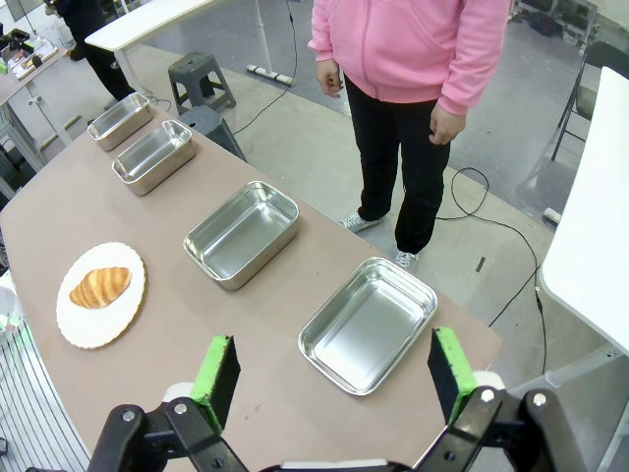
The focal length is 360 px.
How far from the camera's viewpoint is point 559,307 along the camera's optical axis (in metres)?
1.336

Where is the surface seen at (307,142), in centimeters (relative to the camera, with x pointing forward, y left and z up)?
(209.8, 4.7, 61.3)

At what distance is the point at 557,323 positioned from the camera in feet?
4.268

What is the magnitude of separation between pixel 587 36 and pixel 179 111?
4.140 meters

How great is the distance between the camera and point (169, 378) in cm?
49.9

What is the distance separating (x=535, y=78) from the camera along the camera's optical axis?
7.417 feet

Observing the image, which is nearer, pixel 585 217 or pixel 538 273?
pixel 585 217

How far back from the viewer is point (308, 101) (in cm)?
232.3

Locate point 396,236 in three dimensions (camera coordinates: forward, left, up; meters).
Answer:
(1.484, -0.348, 0.028)

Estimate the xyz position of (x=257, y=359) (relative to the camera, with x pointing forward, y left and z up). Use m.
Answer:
(0.507, 0.087, -0.174)

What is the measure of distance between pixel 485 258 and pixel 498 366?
511mm

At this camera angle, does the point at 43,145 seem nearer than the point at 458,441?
No

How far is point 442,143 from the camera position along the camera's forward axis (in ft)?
2.787

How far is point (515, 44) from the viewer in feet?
8.451

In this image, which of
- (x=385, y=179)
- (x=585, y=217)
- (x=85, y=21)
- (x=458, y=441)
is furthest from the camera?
(x=85, y=21)

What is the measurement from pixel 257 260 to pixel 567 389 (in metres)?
1.426

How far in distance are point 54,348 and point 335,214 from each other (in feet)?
4.671

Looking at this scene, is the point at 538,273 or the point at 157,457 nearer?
the point at 157,457

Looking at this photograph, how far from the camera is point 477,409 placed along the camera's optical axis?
8.5cm

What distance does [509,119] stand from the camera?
2.011m

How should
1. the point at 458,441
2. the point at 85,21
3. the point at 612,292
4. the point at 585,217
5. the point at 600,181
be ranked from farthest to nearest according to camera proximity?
the point at 85,21 > the point at 600,181 > the point at 585,217 > the point at 612,292 > the point at 458,441

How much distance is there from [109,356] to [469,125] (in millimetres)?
2208

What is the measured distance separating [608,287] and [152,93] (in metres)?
3.222
